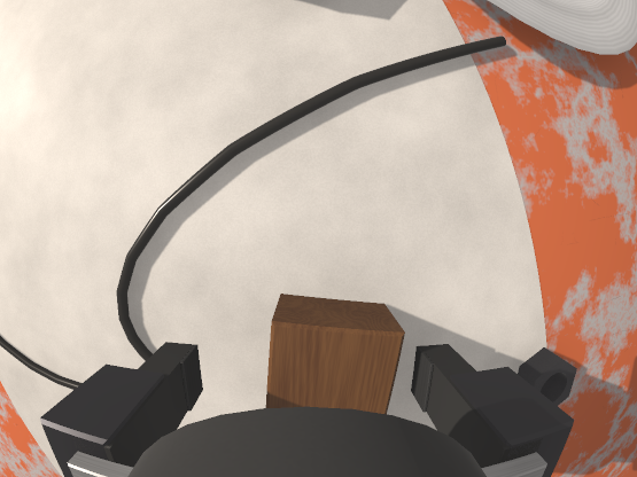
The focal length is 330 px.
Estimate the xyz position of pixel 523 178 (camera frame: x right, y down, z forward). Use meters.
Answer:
(0.100, -0.030, 0.136)

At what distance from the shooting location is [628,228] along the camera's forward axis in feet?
0.462

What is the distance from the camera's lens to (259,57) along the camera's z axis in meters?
0.128

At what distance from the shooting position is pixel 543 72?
5.14 inches

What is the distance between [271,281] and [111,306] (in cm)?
8.4

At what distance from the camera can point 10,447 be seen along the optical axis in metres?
0.152

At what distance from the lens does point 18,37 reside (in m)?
0.119

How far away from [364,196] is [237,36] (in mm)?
94

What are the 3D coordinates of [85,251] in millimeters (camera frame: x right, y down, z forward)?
(-117, 6, 136)

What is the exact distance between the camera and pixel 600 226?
14.0 cm

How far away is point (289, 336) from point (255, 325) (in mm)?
42

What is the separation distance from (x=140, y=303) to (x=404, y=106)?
15.1 centimetres

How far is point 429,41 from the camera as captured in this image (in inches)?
5.05

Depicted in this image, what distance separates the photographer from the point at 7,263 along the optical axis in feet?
0.443
